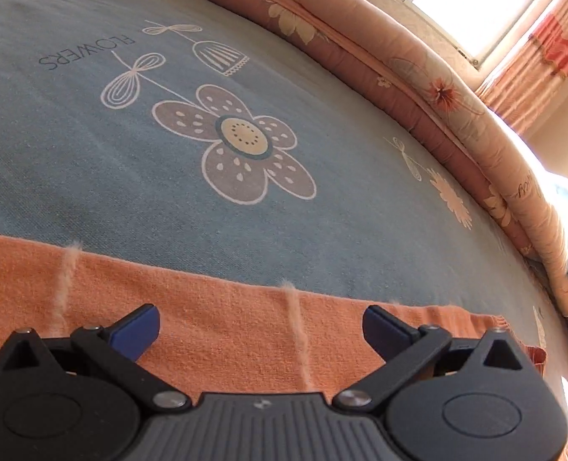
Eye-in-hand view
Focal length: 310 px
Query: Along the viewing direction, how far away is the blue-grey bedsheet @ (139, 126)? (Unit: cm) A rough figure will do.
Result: Around 23 cm
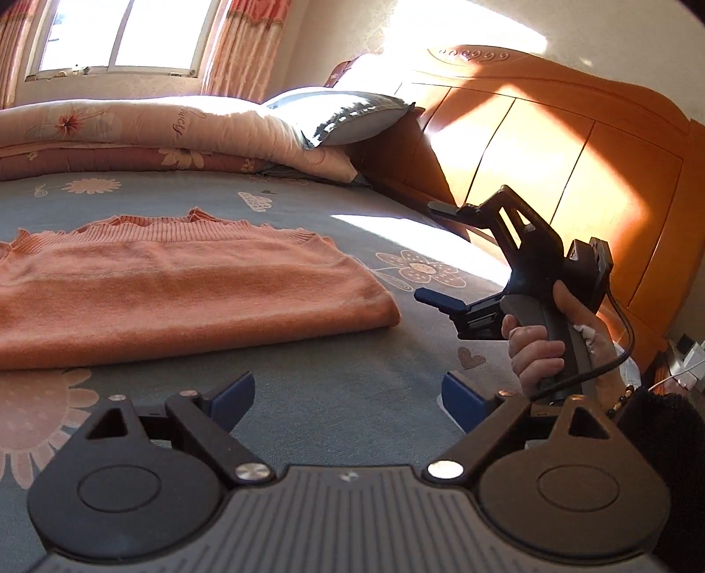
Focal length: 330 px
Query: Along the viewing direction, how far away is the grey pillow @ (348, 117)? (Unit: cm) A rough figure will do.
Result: Around 92 cm
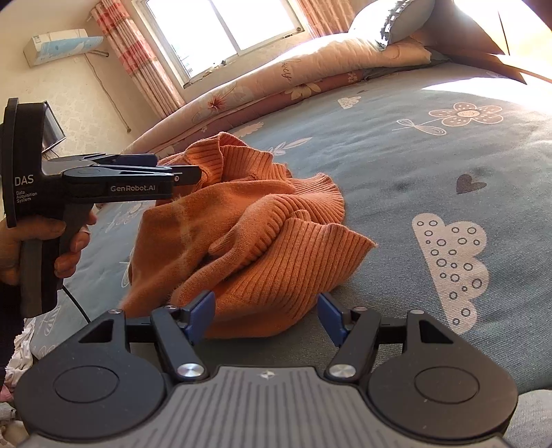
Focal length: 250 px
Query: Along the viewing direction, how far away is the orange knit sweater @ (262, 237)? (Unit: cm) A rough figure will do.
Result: Around 21 cm
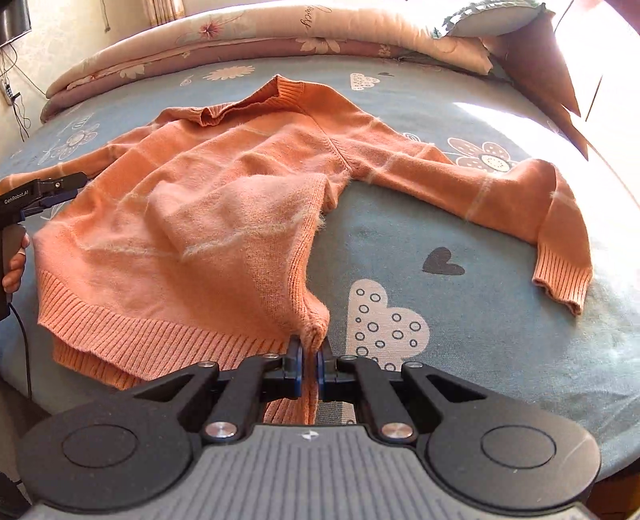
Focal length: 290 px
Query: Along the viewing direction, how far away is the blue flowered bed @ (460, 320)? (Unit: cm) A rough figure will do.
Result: Around 23 cm
